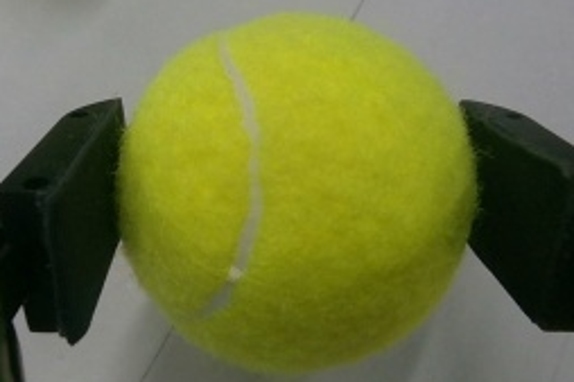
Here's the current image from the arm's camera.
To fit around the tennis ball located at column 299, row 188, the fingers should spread 67 millimetres.
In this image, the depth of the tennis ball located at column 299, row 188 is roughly 77 millimetres.
